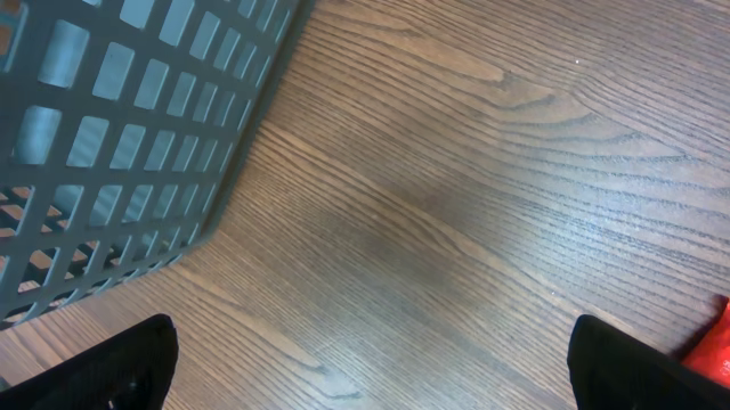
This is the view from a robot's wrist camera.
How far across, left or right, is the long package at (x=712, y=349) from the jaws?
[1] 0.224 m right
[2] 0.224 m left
1
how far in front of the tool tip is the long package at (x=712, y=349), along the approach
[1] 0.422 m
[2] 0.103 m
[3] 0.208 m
2
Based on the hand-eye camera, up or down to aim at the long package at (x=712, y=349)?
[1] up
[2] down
2
